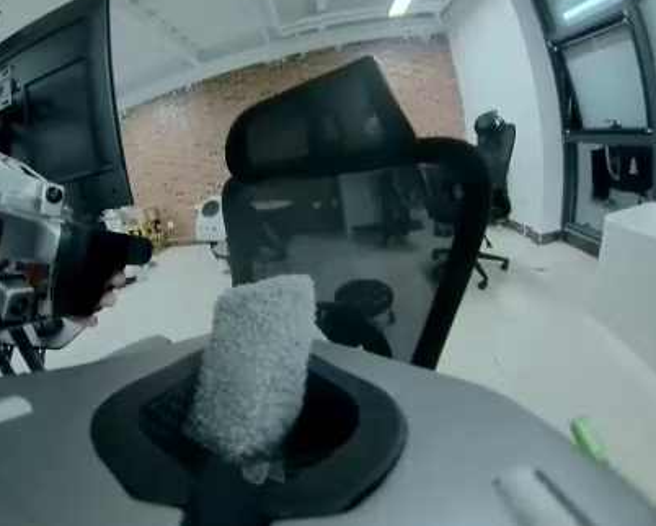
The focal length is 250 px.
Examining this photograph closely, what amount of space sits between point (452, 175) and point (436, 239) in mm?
87

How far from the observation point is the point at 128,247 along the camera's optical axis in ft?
0.519

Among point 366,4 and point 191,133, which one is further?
point 191,133

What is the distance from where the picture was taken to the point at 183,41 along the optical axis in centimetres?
185.3

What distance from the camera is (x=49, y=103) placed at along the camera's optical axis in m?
0.287

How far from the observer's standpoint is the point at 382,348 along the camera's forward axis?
41.4 cm

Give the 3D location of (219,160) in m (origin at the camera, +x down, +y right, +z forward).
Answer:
(-1.416, -1.488, 3.001)

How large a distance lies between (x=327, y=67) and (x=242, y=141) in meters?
3.184

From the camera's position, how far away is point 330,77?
342 millimetres

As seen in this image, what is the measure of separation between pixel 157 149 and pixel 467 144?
403.2cm

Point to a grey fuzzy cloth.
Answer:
(255, 355)

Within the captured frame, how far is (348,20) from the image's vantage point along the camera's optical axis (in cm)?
218.4

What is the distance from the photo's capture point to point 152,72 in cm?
226.0

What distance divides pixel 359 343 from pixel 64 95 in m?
0.915

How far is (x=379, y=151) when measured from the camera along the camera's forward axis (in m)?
0.334

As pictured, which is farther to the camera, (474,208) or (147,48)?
(147,48)

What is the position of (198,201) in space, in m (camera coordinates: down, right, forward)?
(-0.875, -1.913, 3.230)

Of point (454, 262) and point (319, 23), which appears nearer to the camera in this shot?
point (454, 262)
